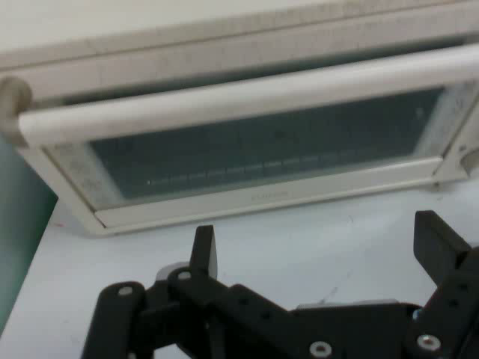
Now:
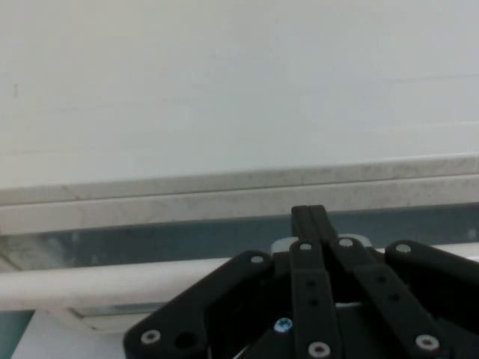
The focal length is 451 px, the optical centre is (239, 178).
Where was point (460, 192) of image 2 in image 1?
[396, 30]
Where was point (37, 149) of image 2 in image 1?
[60, 17]
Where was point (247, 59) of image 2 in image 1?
out of view
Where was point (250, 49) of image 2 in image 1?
out of view
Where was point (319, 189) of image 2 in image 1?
[287, 33]
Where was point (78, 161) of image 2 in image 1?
[94, 21]
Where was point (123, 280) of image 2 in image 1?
[142, 105]
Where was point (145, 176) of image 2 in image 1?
[150, 27]
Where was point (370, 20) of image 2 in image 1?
out of view
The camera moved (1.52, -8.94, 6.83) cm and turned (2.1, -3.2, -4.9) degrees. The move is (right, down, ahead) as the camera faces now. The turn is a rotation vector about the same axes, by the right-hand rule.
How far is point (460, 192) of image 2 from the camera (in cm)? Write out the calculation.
In image 1: (396, 30)
Lens distortion: small
Corrected for the turn = (396, 30) rotated by (-2.1, 3.2, 4.9) degrees = (435, 60)
Shift in y = 60 - 192 = -132 px
Pixels from centre = 60 - 178 = -118 px
Depth = (focal length * move down - pixels from centre * move ahead) / shift = (451 * (-8.94) - (-118) * 6.83) / (-132) = (-4031.94 - (-805.94)) / (-132) = -3226 / (-132) = 24.4 cm
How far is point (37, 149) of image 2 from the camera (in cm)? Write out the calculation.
In image 1: (60, 17)
Lens distortion: small
Corrected for the turn = (60, 17) rotated by (-2.1, 3.2, 4.9) degrees = (104, 25)
Shift in y = 25 - 149 = -124 px
Pixels from centre = 25 - 178 = -153 px
Depth = (focal length * move down - pixels from centre * move ahead) / shift = (451 * (-8.94) - (-153) * 6.83) / (-124) = (-4031.94 - (-1044.99)) / (-124) = -2986.95 / (-124) = 24.1 cm
